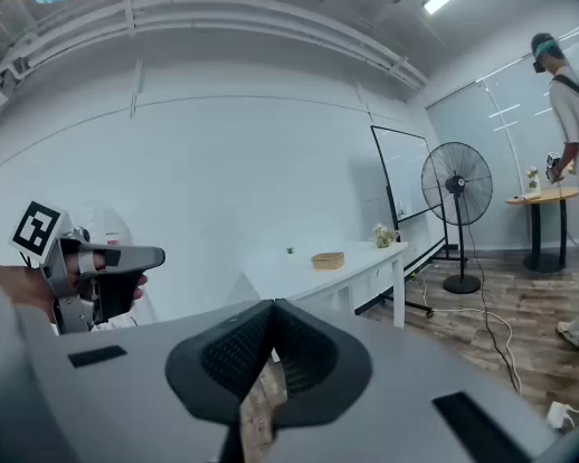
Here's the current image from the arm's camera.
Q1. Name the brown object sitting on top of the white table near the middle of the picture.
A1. A small tan box or basket

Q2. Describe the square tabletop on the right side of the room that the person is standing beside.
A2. The tabletop beside the person looks rounded rather than square, and it is a light wood colour.

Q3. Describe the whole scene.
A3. A room with tall white walls and a wood-look floor is seen from a camera on a gripper, whose dark fingers are at the bottom. A white table with a few small items on it stands near the middle, with a framed whiteboard and a black fan behind it. A hand holds another gripper with a black-and-white marker on the left, and a person wearing a headset stands at the far right.

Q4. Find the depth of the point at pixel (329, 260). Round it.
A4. About 87 cm

